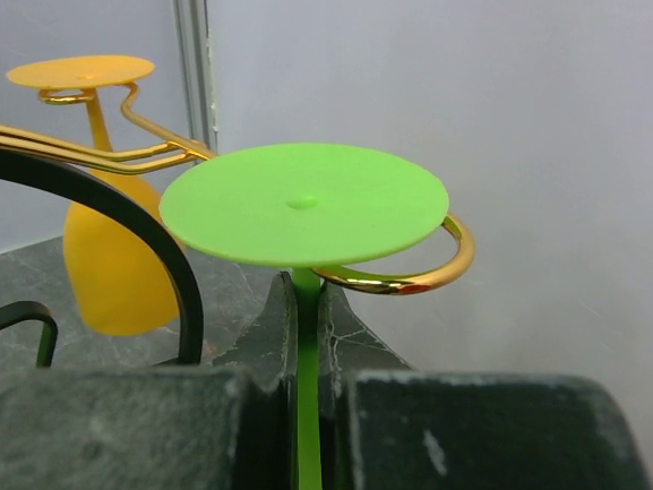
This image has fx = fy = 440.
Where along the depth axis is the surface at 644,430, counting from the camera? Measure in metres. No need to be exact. ~0.22 m.
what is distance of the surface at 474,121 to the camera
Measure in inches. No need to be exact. ~10 in.
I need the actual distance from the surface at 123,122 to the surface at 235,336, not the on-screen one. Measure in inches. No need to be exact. ~13 in.
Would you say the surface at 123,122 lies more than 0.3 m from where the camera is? Yes.
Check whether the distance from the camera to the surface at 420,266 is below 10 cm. No.
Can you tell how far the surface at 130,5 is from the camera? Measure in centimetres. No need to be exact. ~50 cm.
